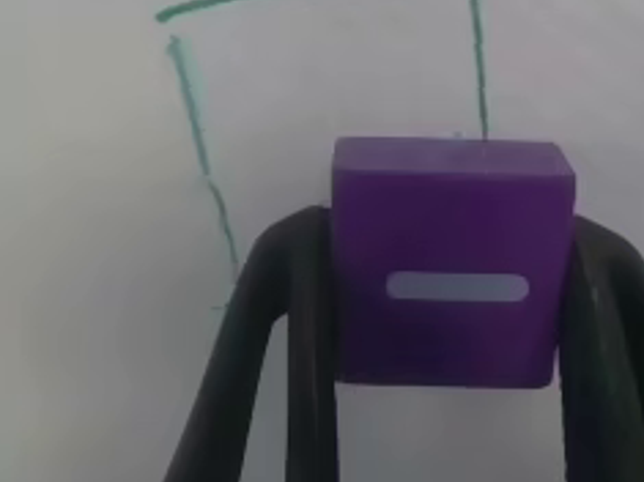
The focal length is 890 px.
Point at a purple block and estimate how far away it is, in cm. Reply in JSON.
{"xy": [450, 261], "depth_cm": 11.0}
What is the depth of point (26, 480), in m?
0.158
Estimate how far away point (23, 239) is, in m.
0.140
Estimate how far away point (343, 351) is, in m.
0.116
